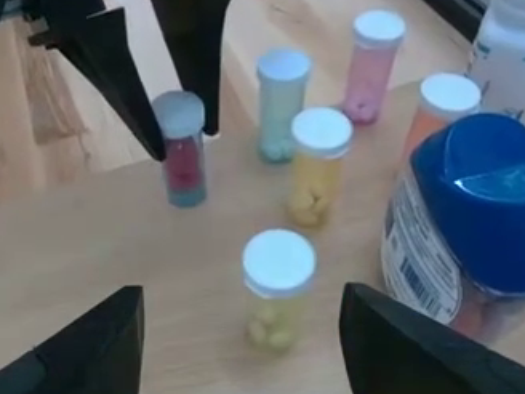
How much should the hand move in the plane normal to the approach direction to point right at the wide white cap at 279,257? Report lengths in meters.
0.020 m right, 0.026 m down

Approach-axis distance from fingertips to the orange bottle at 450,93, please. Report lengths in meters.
0.147 m

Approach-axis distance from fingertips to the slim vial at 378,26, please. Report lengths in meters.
0.195 m

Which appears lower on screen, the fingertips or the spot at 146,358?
The spot at 146,358

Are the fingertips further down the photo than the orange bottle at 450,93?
Yes

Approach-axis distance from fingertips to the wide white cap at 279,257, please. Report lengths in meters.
0.080 m

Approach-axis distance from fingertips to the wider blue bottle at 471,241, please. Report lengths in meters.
0.063 m

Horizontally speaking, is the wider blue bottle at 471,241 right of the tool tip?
Yes

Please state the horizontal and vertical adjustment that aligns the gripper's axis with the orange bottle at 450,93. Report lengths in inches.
4.2 in right, 1.0 in up

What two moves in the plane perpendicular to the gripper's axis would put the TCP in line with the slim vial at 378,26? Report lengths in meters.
0.085 m right, 0.054 m up

